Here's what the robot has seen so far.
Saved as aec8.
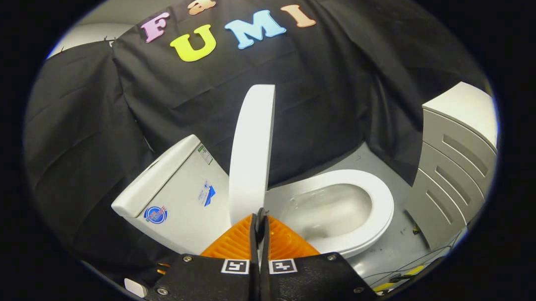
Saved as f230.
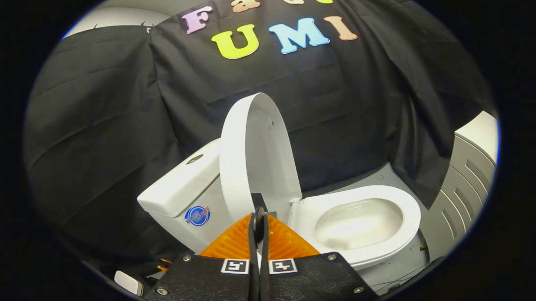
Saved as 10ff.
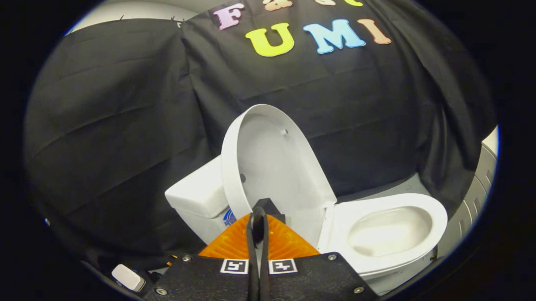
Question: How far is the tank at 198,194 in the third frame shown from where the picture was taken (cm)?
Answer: 17.4 centimetres

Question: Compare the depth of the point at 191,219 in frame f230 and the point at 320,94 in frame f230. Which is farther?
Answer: the point at 320,94 in frame f230

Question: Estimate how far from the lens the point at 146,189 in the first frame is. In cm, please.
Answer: 23.8 centimetres

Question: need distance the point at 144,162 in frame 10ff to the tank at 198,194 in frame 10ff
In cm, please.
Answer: 79.7 centimetres

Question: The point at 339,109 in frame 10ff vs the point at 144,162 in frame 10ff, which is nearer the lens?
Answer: the point at 144,162 in frame 10ff

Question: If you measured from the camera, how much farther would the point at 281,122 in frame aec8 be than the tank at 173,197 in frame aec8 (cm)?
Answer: 78.2 centimetres

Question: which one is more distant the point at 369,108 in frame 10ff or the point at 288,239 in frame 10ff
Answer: the point at 369,108 in frame 10ff

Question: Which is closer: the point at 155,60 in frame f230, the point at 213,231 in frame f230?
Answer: the point at 213,231 in frame f230

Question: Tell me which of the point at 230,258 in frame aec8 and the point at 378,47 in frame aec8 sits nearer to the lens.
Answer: the point at 230,258 in frame aec8

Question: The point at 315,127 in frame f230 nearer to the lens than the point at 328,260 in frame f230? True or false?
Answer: false

